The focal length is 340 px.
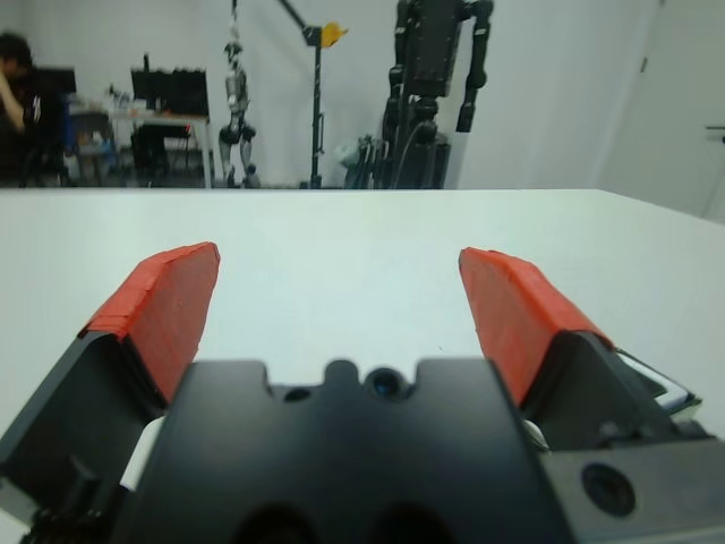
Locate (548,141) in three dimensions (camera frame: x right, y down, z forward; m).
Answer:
(1.584, -1.113, 2.603)

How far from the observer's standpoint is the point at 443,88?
1708 mm

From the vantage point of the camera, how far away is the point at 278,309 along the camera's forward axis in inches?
10.80

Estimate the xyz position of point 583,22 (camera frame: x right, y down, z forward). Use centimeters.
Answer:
(165.4, -180.8, 226.5)

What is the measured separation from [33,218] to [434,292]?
53.4 cm

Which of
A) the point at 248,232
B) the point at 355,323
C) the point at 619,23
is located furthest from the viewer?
the point at 619,23

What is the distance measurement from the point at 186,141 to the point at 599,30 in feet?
11.02

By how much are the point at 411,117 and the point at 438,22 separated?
16.23 inches

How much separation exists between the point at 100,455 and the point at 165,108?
3.62 meters

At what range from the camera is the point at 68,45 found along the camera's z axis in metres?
2.90

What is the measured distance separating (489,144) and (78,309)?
293.0cm

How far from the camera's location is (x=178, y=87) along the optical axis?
2.90m

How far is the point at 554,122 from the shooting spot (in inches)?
100.29

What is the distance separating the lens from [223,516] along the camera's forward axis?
0.04 m

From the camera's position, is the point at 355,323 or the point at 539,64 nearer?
the point at 355,323

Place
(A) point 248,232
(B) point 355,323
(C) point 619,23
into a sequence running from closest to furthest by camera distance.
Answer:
(B) point 355,323
(A) point 248,232
(C) point 619,23

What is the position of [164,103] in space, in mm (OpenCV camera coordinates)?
(-1545, -1588, 2953)

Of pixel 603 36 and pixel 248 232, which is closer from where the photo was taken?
pixel 248 232

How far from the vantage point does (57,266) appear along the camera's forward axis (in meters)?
0.32

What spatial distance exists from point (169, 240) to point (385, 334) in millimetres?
289

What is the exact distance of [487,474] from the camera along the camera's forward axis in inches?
1.76

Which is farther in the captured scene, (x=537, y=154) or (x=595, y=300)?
(x=537, y=154)

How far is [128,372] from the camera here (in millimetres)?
78
